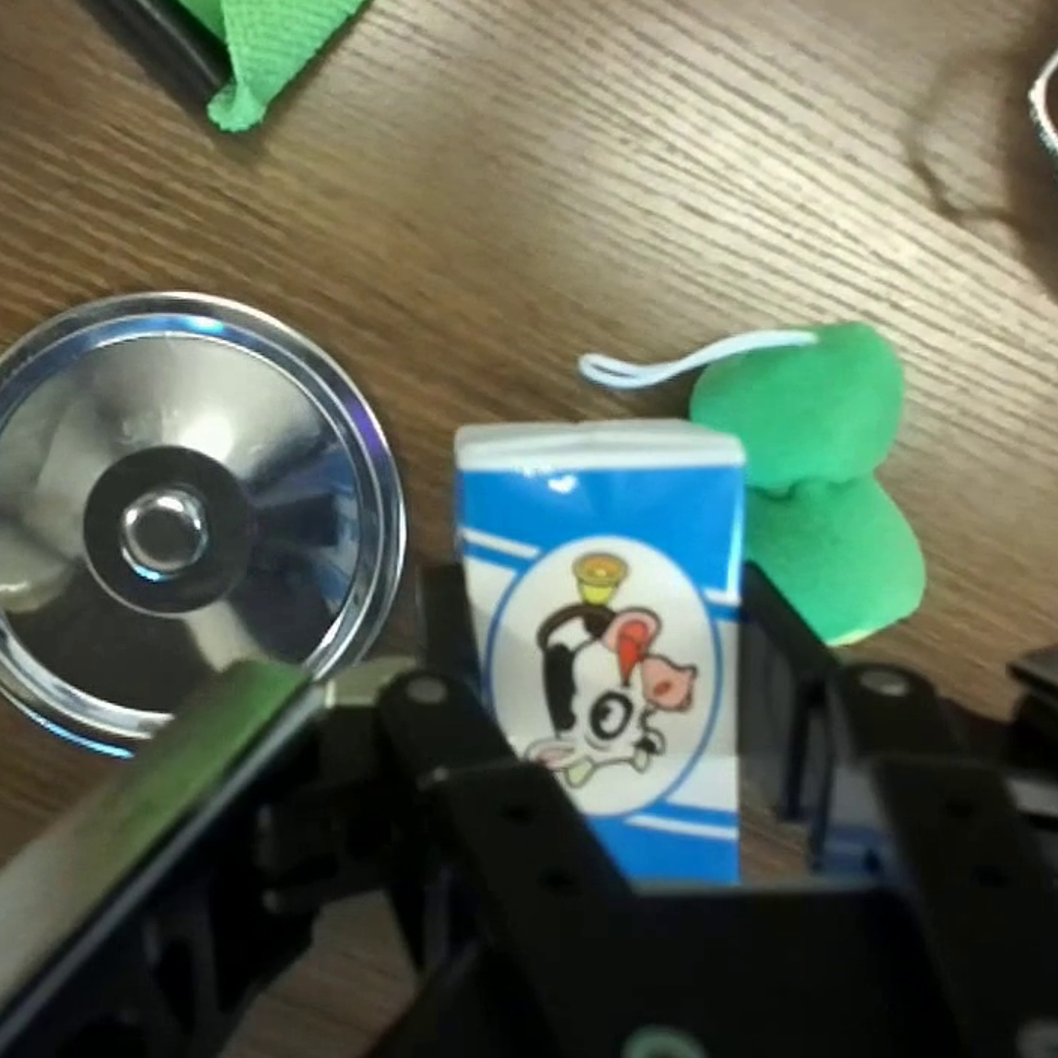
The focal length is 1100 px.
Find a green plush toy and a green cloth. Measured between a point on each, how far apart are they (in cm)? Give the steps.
Green plush toy: pixel (807, 401), depth ~ 21.3 cm
Green cloth: pixel (271, 51), depth ~ 22.0 cm
Gap in the image plane ~ 12.6 cm
Depth gap = 22.0 - 21.3 = 0.7 cm
Total distance = sqrt(gap in the image plane**2 + depth gap**2) = sqrt(12.6**2 + 0.7**2) = 12.6 cm
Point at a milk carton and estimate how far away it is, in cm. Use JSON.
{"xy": [599, 503], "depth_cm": 14.6}
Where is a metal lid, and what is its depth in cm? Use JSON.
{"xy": [170, 488], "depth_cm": 23.6}
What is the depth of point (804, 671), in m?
0.134
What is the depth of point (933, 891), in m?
0.085
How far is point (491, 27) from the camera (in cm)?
23.0
